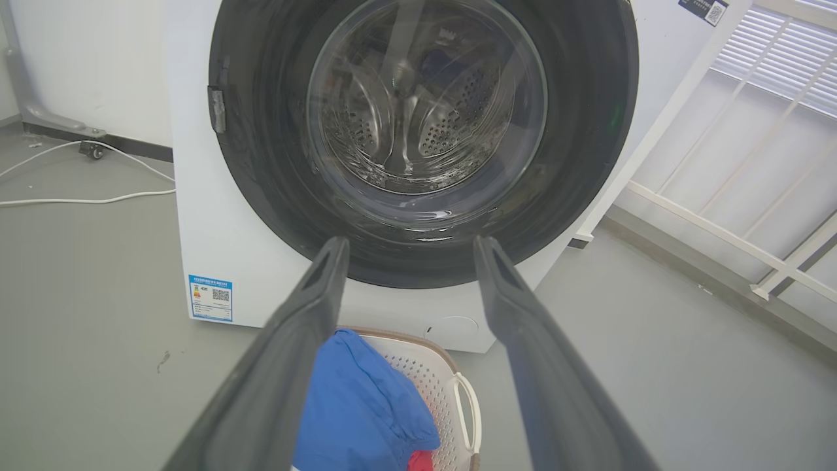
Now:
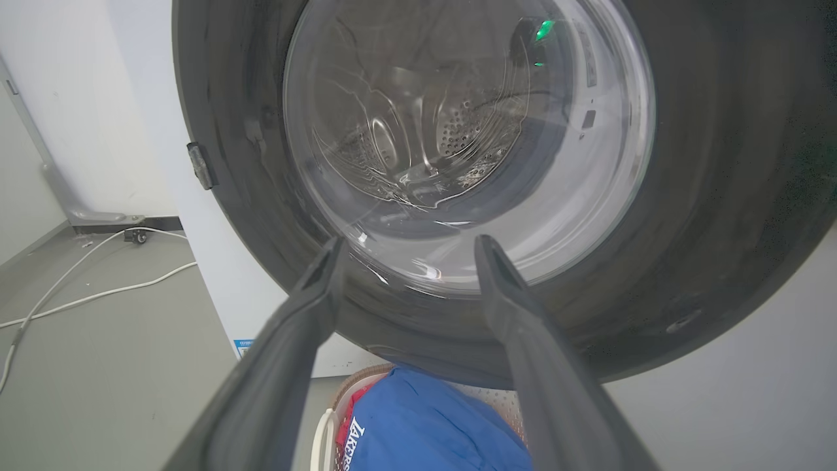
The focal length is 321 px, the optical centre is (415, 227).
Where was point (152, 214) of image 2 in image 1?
[114, 132]
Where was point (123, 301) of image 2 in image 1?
[67, 213]
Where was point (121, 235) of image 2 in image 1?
[77, 145]
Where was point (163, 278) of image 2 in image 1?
[114, 200]
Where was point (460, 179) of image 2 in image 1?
[437, 182]
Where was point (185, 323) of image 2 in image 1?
[131, 250]
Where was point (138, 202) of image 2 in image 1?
[102, 116]
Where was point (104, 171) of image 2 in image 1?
[75, 74]
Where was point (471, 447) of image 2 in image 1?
[389, 410]
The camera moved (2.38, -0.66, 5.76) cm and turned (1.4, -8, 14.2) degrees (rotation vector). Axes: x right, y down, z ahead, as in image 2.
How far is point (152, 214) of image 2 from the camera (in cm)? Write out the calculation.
In image 1: (114, 132)
Lens distortion: too large to triangulate
Depth ≈ 100.3 cm
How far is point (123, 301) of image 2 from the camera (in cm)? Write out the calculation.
In image 1: (67, 213)
Lens distortion: too large to triangulate
Depth ≈ 77.4 cm
